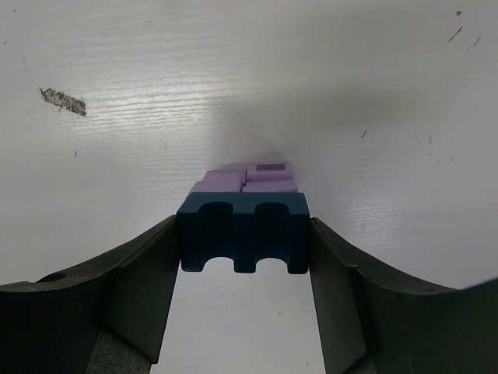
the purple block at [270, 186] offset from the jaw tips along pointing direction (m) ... 0.028
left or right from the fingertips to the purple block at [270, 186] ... right
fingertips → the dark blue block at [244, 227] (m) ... 0.016
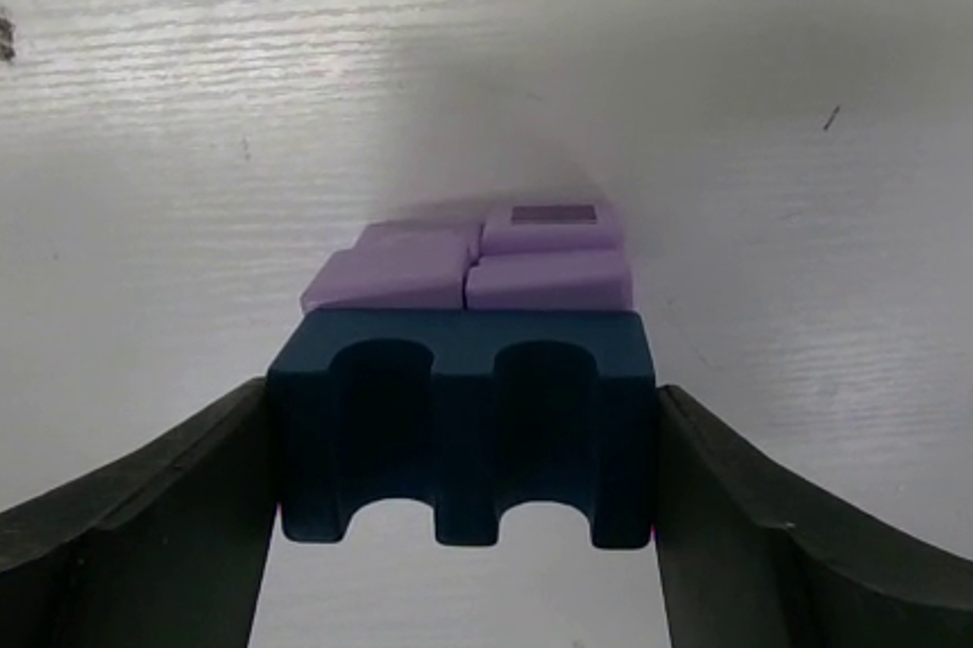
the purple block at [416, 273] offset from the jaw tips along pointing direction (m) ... 0.026
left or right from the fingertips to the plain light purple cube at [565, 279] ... right
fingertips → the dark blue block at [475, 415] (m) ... 0.016
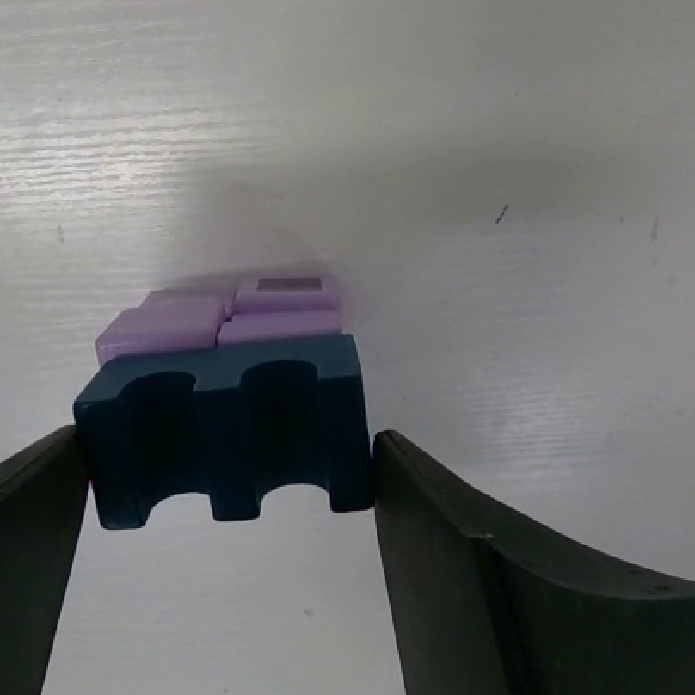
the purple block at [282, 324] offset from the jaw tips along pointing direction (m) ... 0.033
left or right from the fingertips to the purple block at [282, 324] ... right
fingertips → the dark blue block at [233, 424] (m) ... 0.015
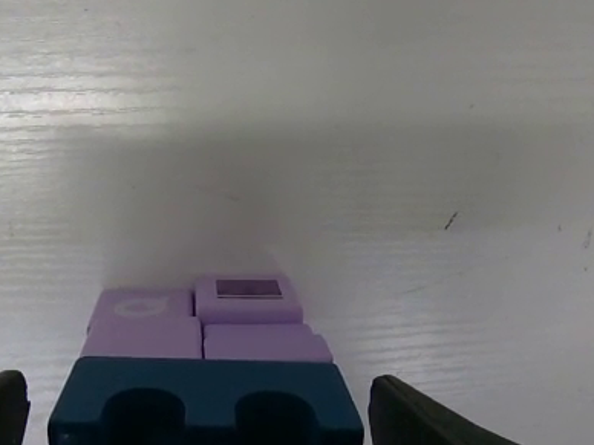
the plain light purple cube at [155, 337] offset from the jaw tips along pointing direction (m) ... 0.009
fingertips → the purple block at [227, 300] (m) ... 0.032
